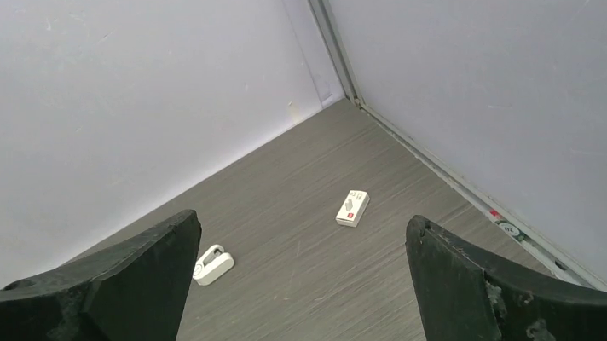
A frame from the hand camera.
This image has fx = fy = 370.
How far to the side of the end effector does the small white staple box at column 349, row 214 lie (inches)?
2.5 in to the right
Project the fingertip-to-small white staple box at column 349, row 214 vector onto the approach axis: how long is it (inches)?
8.9 in
